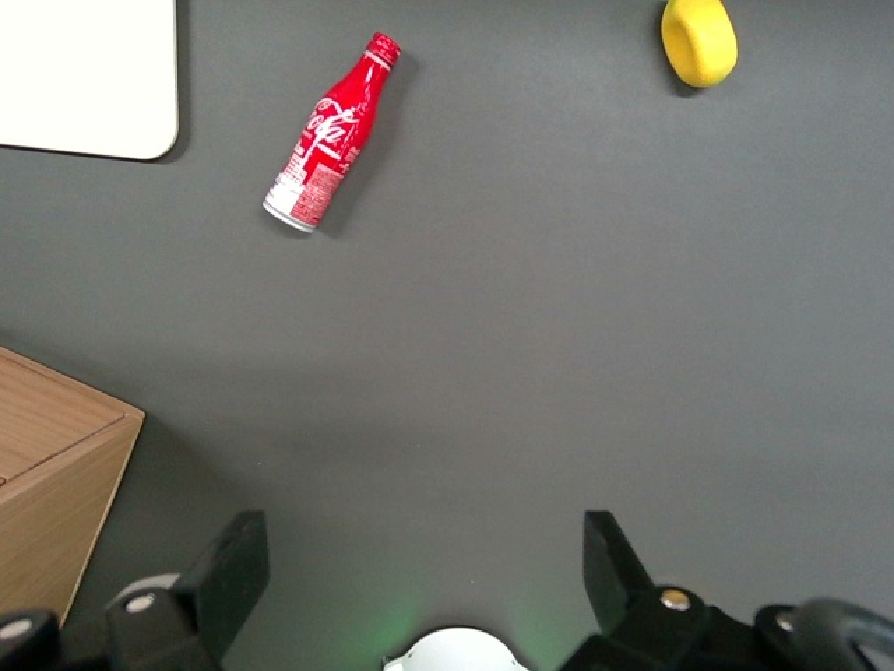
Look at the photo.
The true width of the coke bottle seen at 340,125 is 5.0 cm.
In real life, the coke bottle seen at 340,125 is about 18.5 cm long.
